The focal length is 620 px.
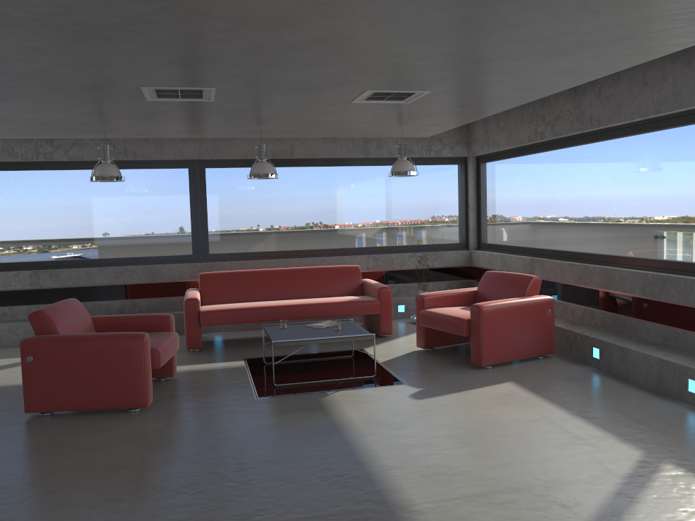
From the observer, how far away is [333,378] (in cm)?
619

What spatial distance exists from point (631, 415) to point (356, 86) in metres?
3.36

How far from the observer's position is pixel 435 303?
720cm

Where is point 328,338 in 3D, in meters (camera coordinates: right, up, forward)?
(-0.18, -0.76, 6.04)

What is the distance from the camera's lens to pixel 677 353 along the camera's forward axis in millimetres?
5570

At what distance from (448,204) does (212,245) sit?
377cm

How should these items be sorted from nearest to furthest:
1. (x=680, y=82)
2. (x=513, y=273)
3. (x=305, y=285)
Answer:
1. (x=680, y=82)
2. (x=513, y=273)
3. (x=305, y=285)

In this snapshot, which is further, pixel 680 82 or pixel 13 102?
pixel 680 82

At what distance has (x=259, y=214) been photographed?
9343 mm

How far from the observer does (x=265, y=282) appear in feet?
27.7

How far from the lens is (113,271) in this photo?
8775 millimetres

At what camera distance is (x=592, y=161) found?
7.14 m

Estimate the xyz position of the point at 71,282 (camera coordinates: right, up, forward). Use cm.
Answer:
(-384, -30, 866)

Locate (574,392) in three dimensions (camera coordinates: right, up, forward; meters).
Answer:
(1.99, -1.16, 5.49)

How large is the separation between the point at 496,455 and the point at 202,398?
2742 millimetres

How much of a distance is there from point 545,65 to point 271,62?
1.95 metres

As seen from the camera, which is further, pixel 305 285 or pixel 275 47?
pixel 305 285

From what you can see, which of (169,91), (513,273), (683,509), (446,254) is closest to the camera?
(683,509)

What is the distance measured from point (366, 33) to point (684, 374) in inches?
151

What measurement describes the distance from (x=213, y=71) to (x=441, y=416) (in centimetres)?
312

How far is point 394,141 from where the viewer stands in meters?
9.60

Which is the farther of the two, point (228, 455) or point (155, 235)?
point (155, 235)

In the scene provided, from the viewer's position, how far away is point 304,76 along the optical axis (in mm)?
4553
